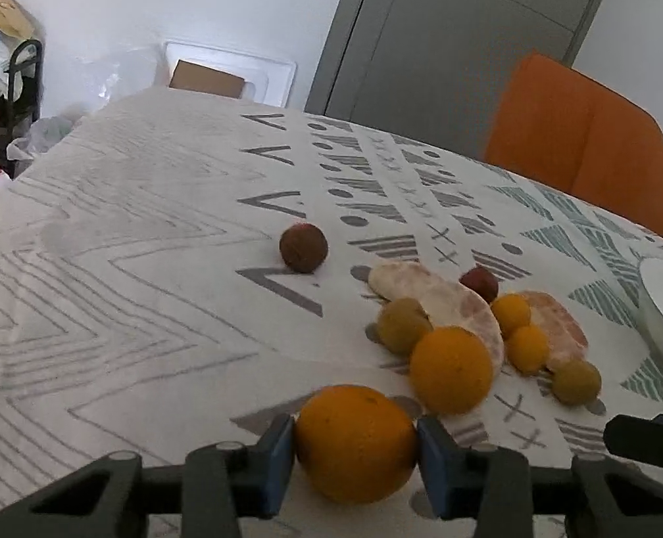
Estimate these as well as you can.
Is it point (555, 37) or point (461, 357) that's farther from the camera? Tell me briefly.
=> Ranking point (555, 37) and point (461, 357) by depth, the farther comes out as point (555, 37).
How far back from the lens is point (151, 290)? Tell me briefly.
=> The camera sees point (151, 290) at a depth of 0.22 meters.
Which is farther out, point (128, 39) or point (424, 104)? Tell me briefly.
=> Of the pair point (128, 39) and point (424, 104), the one farther out is point (424, 104).
